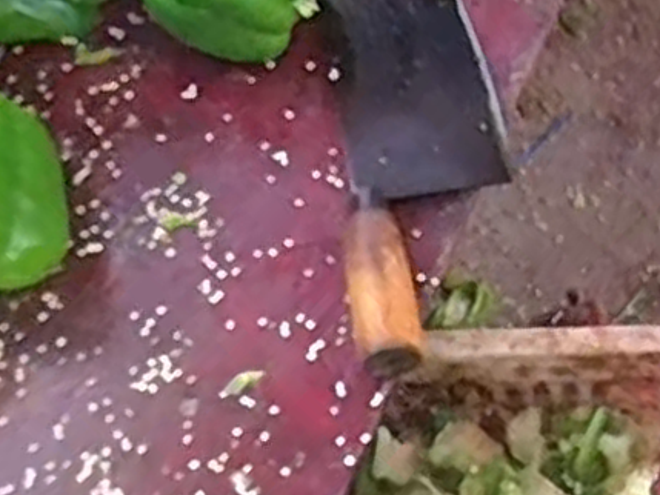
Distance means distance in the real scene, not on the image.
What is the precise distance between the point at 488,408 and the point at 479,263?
0.291 meters

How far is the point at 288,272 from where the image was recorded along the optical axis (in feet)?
1.859

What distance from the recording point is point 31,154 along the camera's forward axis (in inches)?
23.33

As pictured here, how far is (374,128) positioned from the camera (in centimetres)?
60.4

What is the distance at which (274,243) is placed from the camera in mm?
577

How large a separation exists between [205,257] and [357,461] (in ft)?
0.479

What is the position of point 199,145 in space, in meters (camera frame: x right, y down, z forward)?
(-0.070, -0.057, 0.620)

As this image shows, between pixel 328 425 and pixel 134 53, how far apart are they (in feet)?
0.896

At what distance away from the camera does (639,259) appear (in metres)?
0.878

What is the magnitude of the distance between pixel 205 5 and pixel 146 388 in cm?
21.0

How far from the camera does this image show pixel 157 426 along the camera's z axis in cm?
53.7

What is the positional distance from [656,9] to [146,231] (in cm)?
65.7

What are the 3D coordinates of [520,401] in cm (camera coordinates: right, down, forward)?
(11.4, 9.3, 60.7)

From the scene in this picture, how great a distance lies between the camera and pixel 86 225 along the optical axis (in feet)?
1.991

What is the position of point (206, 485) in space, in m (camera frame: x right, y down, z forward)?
(-0.057, 0.116, 0.518)

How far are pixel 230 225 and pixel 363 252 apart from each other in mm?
93

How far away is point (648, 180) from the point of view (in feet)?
3.022

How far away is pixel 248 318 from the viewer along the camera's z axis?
1.829 feet
